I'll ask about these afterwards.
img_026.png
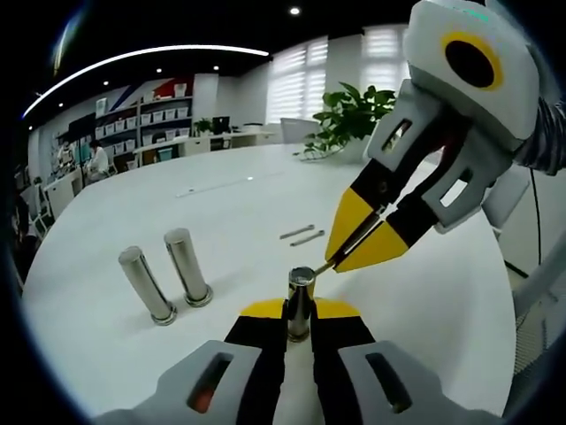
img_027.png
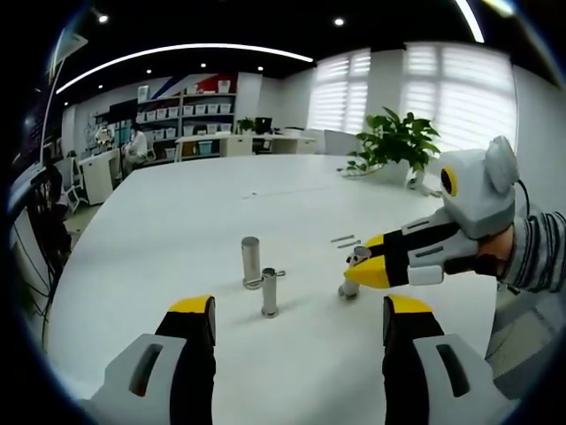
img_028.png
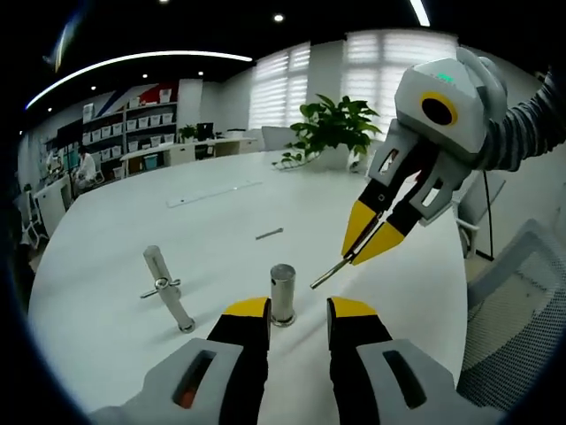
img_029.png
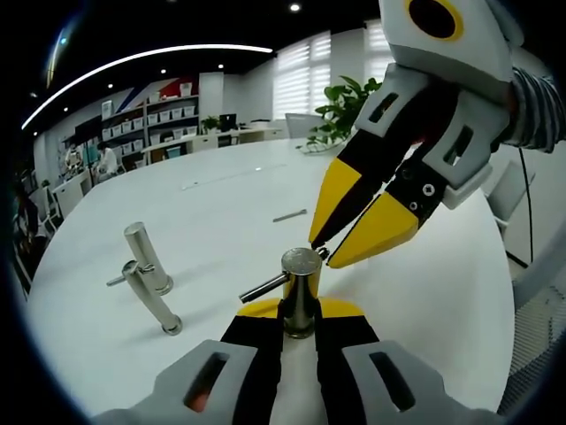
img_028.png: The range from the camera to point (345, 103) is seventy-three centimetres.
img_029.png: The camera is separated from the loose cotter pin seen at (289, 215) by twenty-six centimetres.
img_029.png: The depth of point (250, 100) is four hundred twenty-nine centimetres.
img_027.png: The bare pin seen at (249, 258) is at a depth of nineteen centimetres.
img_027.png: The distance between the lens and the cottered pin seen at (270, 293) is sixteen centimetres.
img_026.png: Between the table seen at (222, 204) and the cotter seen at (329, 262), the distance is twenty-five centimetres.
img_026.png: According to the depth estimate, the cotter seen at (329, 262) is twelve centimetres from the camera.
